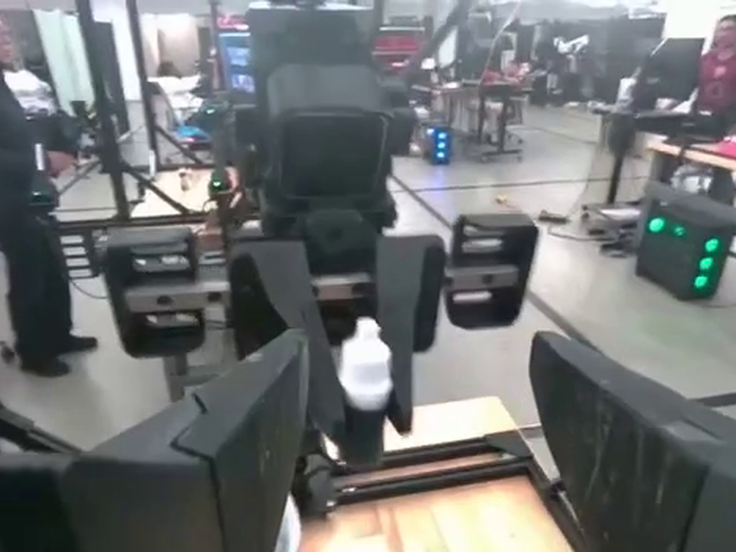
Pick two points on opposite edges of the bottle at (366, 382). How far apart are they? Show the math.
Physical size ≈ 4.9 cm
Endpoints: (366, 318), (366, 466)
Apparent size = 466 − 318 = 148 px
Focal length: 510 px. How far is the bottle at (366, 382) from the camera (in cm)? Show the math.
Depth = focal length × physical size ÷ apparent size = 510 × 4.9 ÷ 148 = 16.9 cm
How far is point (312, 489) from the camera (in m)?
0.734
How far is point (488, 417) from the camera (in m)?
0.908
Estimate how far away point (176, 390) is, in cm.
209.0
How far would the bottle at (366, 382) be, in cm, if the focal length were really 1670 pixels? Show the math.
Depth = focal length × physical size ÷ apparent size = 1670 × 4.9 ÷ 148 = 55.3 cm
